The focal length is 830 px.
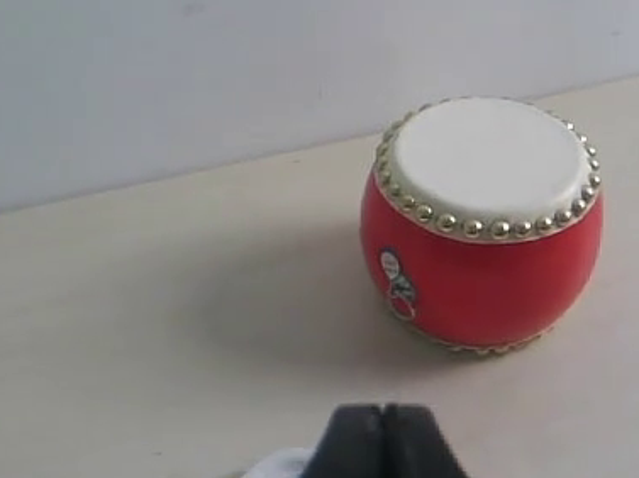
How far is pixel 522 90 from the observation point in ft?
2.176

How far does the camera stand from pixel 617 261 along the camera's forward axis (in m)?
0.530

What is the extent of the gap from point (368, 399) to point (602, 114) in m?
0.332

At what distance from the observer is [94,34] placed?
528 mm

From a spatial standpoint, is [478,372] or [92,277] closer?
[478,372]

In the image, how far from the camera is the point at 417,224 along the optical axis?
42.4 centimetres

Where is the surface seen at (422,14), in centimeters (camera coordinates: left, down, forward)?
(-7.3, -15.9, 58.7)

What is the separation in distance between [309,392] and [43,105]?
25.5 cm

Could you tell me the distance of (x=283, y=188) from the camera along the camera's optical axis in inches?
23.57

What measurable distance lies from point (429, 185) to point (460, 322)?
0.257 ft

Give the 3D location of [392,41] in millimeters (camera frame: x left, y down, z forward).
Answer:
(-52, -141, 594)

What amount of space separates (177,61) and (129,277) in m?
0.144

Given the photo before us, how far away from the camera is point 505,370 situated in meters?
0.471

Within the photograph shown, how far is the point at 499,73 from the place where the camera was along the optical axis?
0.644 meters

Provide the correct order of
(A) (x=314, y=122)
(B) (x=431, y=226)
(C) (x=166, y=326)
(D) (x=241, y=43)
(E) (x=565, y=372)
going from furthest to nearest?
1. (A) (x=314, y=122)
2. (D) (x=241, y=43)
3. (C) (x=166, y=326)
4. (E) (x=565, y=372)
5. (B) (x=431, y=226)

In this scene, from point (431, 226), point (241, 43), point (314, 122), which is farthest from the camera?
point (314, 122)

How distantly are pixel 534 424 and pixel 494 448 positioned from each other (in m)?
0.028

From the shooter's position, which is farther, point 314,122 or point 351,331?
point 314,122

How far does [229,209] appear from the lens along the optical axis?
1.917 ft

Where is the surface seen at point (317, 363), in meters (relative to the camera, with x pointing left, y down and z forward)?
(0.001, 0.072, 0.481)

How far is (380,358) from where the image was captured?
0.482 metres

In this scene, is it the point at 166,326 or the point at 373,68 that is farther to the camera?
the point at 373,68

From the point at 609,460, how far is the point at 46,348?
1.054 ft
